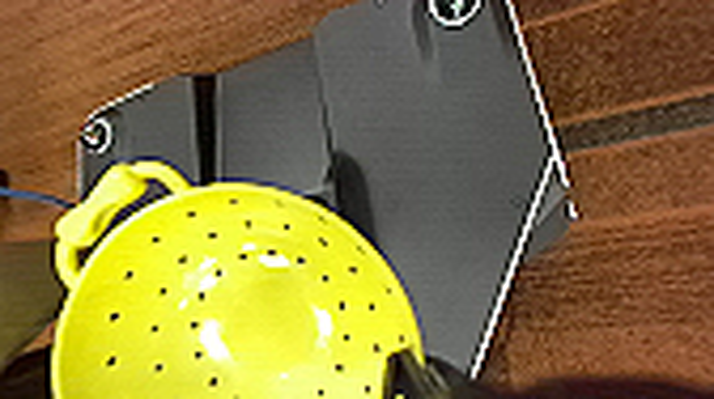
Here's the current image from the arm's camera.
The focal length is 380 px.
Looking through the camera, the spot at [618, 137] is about 59.3cm away.
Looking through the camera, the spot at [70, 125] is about 98.2cm away.
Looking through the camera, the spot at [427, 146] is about 40.4cm away.
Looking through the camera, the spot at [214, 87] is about 57.2cm away.
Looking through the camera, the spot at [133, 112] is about 57.2cm away.
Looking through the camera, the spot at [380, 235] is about 40.3cm away.
